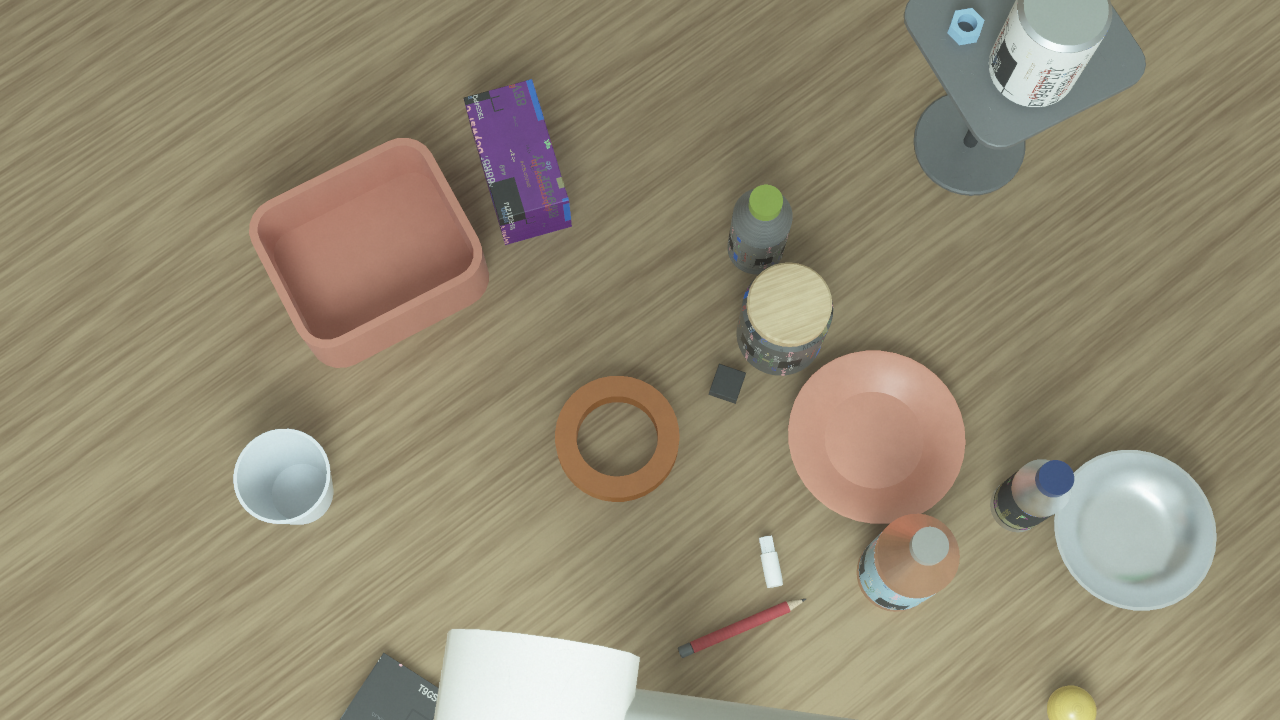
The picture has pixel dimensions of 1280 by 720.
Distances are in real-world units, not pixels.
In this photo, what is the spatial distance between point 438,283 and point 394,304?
4.7cm

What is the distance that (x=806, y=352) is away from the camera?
1.416 m

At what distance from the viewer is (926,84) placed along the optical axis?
1.567 metres

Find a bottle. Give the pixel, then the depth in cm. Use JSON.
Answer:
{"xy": [1032, 494], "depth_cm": 134.0}

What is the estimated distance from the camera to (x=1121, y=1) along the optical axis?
1.592m

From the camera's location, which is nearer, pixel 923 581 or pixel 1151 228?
pixel 923 581

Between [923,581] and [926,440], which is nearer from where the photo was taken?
[923,581]

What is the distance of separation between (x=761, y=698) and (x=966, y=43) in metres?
0.603

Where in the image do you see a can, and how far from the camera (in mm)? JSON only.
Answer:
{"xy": [1046, 48], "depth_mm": 1209}

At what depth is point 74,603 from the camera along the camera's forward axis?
1429 mm

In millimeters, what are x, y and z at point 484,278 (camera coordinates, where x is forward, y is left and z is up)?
(1484, 148, 77)

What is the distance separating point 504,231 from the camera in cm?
148.4

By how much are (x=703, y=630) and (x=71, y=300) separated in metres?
0.682

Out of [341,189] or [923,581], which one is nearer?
[923,581]

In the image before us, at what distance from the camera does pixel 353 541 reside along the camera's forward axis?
1.445 m

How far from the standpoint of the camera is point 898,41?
5.180ft

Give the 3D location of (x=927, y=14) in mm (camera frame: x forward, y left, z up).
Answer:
(1332, -245, 295)

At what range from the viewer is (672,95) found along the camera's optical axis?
61.51 inches

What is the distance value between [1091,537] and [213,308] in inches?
33.72
